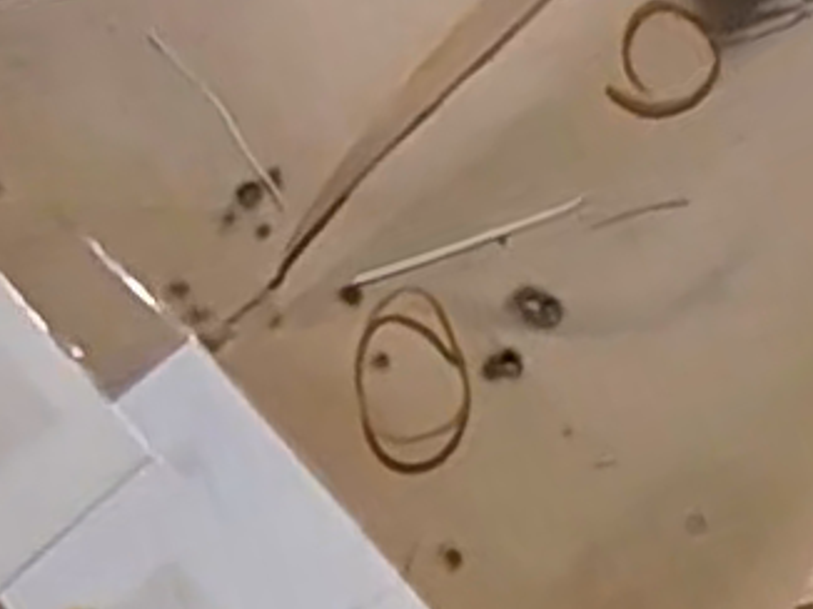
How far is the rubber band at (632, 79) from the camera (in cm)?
45.0
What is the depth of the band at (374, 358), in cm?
41.5
